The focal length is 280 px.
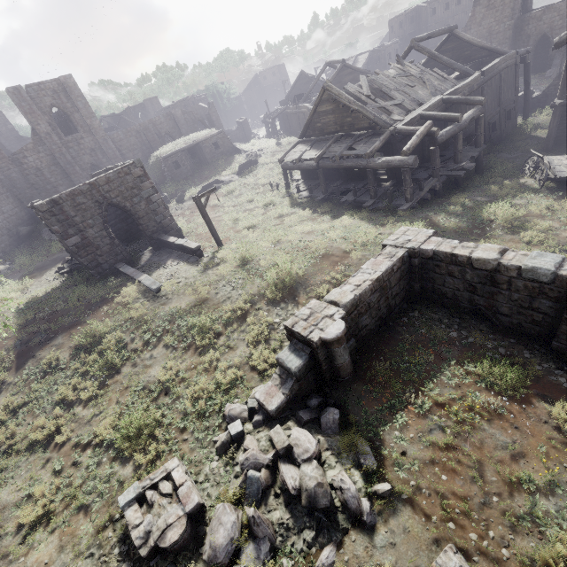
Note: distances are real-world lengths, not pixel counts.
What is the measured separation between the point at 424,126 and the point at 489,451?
15.0m

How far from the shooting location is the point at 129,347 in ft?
37.4

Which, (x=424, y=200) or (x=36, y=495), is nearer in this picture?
(x=36, y=495)

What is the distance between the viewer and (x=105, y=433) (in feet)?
27.5

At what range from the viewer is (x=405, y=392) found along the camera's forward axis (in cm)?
762

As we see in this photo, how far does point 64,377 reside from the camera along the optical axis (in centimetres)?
1088

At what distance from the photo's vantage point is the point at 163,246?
19297 mm

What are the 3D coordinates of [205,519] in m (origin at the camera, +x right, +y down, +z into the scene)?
(-1.69, 5.10, 6.12)

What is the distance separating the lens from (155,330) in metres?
11.8

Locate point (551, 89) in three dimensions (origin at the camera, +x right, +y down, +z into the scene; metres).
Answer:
(24.45, -17.74, 25.86)

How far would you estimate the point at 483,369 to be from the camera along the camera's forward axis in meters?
7.42

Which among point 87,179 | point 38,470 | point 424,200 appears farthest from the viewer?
point 87,179

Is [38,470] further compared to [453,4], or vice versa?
[453,4]

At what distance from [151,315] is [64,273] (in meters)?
12.3

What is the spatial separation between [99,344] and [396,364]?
11.5 m

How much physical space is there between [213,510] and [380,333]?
21.8ft

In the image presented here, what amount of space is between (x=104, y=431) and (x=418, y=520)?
8362 millimetres

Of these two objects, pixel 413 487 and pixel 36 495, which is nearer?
pixel 413 487

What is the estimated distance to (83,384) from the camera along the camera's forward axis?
34.3ft

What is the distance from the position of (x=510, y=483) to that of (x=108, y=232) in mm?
19865

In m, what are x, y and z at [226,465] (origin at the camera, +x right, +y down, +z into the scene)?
(-1.40, 4.47, 6.96)

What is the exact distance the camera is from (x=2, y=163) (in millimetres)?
27281

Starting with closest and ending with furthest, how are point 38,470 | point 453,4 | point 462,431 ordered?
point 462,431 < point 38,470 < point 453,4
